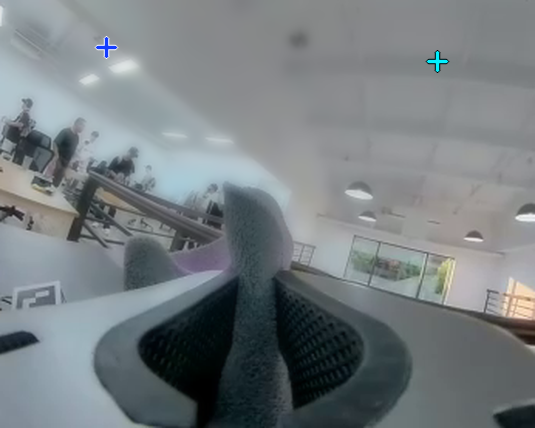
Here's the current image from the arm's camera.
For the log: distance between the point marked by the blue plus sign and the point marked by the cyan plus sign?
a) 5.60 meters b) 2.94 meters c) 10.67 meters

a) 5.60 meters

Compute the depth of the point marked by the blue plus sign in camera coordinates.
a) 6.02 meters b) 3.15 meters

b) 3.15 meters

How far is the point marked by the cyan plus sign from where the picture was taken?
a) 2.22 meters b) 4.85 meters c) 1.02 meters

a) 2.22 meters

